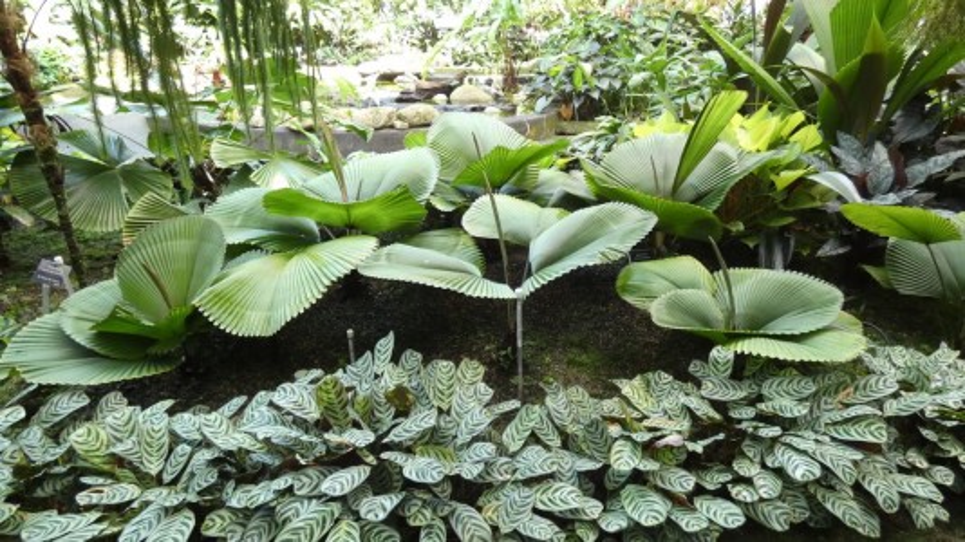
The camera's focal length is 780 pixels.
<question>Can you estimate how wide the plant label stake actually is?</question>
<answer>0.1 metres</answer>
<question>How long do you think the large ribbed leaf at (281, 286) is?</question>
<answer>0.5 metres</answer>
<question>What's the biggest dimension of the green leafy plant at (747, 309)?</question>
<answer>0.7 metres</answer>
<question>How far is the palm leaf stem at (497, 232) from where the picture was taken?</question>
<answer>2.3 metres</answer>
<question>depth of the green leafy plant at (747, 309)</question>
<answer>2.1 metres</answer>
